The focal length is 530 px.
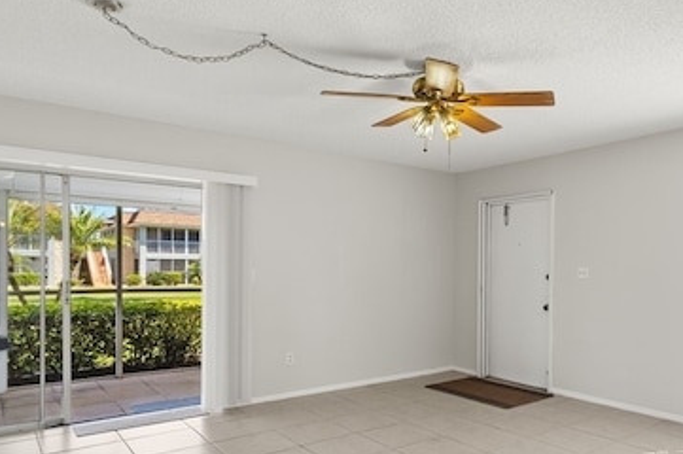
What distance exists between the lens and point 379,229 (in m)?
5.89

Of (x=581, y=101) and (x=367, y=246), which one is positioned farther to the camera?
(x=367, y=246)

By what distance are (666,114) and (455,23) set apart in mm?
2189

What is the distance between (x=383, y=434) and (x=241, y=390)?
5.12 feet

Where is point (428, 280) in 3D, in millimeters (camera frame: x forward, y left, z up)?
(6241, -1075, -657)

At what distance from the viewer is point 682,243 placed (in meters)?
3.93

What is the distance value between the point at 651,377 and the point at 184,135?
456 centimetres

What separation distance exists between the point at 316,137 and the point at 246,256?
126cm

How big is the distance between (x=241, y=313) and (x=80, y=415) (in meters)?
1.57

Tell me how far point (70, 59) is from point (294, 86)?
4.09ft

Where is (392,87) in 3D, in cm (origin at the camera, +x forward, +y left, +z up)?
(349, -36, 89)

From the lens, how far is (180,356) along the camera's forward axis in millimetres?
7143

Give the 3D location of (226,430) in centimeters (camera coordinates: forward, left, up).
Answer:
(427, 87, -161)

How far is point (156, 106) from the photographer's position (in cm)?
439

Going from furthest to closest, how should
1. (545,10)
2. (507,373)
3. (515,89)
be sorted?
(507,373), (515,89), (545,10)

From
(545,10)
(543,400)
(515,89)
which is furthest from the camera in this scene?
(543,400)

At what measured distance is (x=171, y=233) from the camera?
7120 millimetres

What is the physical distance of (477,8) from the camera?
7.96 ft

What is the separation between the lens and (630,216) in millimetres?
4365

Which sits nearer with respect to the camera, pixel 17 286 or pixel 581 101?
pixel 581 101

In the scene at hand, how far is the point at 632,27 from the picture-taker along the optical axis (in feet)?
8.08

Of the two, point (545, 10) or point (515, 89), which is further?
point (515, 89)

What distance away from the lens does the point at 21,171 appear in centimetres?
463
